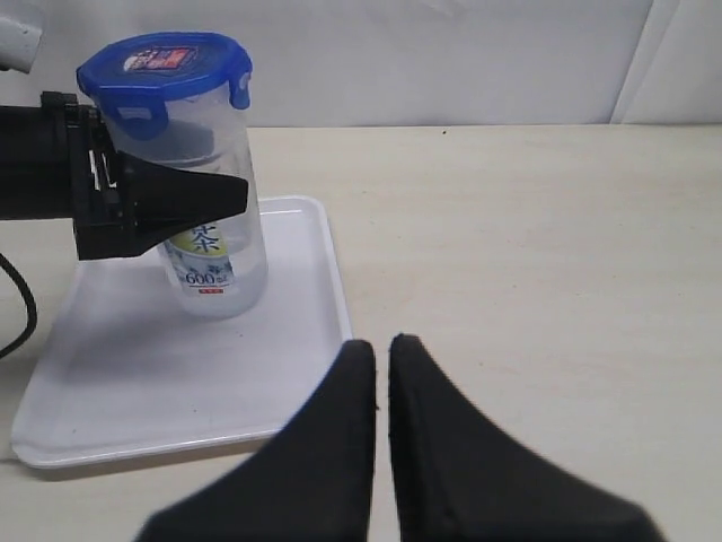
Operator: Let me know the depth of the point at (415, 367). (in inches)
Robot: 3.9 inches.
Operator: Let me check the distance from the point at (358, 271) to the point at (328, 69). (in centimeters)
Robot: About 29.2 centimeters apart.
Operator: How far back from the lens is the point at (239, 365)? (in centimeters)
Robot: Looks like 37.4 centimeters.
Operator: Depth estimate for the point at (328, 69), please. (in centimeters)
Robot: Depth: 63.8 centimeters.
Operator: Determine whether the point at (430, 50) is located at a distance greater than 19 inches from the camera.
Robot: yep
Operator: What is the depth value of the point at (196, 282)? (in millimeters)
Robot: 379 millimeters or so.
